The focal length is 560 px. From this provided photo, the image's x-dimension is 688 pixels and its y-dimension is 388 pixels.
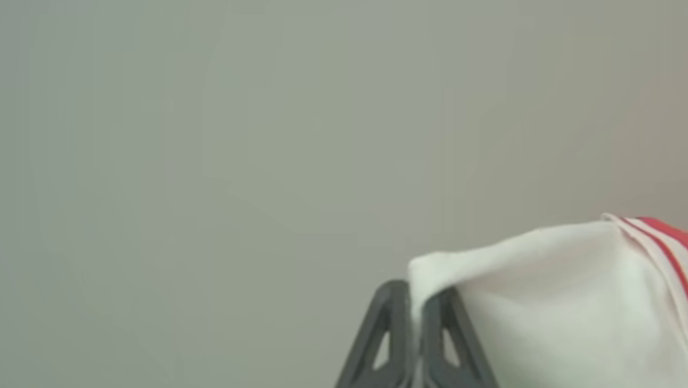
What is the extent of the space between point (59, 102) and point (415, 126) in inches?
7.78

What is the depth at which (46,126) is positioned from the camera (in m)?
0.327

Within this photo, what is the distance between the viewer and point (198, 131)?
0.325 m

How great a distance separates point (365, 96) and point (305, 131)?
39 mm

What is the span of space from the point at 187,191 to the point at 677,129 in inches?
11.49

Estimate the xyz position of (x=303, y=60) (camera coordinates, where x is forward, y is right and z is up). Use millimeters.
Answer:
(317, -22, 72)

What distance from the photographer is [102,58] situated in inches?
12.62

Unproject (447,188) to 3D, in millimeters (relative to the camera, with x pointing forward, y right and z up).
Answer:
(334, 63, 3)

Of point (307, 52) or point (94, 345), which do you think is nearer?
point (307, 52)

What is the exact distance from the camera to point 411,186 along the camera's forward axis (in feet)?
1.092

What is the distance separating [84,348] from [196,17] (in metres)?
0.215

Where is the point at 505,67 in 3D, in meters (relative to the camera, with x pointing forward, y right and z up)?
(0.317, 0.092, 0.071)

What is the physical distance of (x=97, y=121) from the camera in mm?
326

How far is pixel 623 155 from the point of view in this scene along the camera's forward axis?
0.325m

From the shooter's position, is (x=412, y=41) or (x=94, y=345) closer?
(x=412, y=41)

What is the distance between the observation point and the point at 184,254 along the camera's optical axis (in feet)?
1.120

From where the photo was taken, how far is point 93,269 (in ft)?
1.130

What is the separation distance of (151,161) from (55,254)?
8.6cm

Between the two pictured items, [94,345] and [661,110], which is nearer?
[661,110]

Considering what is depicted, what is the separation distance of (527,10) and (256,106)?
0.159 m

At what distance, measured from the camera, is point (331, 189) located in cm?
32.9
